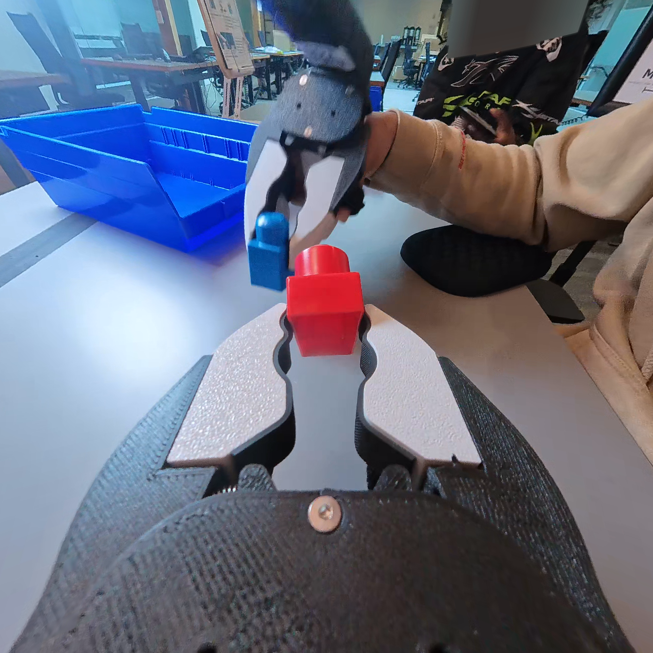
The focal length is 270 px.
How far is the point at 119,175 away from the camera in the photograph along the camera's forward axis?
0.285 meters

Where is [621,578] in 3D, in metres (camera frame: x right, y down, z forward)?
(0.154, 0.131, 0.143)

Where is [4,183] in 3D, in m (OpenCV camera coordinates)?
(-2.653, -1.180, 2.256)

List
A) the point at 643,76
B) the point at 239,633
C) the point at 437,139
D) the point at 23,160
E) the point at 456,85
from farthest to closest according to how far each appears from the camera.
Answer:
the point at 456,85, the point at 643,76, the point at 23,160, the point at 437,139, the point at 239,633

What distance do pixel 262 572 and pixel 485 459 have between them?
52mm

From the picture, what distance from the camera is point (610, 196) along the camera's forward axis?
0.867 feet

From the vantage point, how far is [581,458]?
185 millimetres

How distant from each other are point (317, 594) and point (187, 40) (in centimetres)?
676.1

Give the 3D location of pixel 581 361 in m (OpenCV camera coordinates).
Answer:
(0.236, 0.033, 0.253)

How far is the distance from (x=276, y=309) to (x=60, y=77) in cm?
237.1

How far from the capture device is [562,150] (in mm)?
287

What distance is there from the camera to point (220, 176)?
47.1 centimetres

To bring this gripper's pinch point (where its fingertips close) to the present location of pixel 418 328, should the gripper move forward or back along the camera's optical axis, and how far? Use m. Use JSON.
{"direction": "forward", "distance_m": 0.122}

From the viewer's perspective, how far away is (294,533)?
47 millimetres

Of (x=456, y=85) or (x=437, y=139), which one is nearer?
(x=437, y=139)

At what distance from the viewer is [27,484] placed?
159 millimetres

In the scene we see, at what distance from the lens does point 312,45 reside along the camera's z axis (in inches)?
7.05

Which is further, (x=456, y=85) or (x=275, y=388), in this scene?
(x=456, y=85)

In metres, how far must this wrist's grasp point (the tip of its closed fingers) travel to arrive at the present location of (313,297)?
0.033

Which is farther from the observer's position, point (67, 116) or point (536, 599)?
point (67, 116)

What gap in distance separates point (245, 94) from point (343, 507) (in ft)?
21.311

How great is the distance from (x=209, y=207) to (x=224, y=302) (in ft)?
0.411

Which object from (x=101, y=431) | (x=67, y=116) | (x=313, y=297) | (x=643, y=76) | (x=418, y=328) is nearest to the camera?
(x=313, y=297)

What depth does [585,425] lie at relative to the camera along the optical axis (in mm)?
202

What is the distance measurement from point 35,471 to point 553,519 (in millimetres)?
249

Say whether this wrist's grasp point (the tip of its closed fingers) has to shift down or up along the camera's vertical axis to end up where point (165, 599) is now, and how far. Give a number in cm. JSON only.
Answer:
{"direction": "down", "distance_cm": 4.9}

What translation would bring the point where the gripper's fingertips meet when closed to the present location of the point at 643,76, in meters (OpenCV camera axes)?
(0.515, -0.398, 0.301)
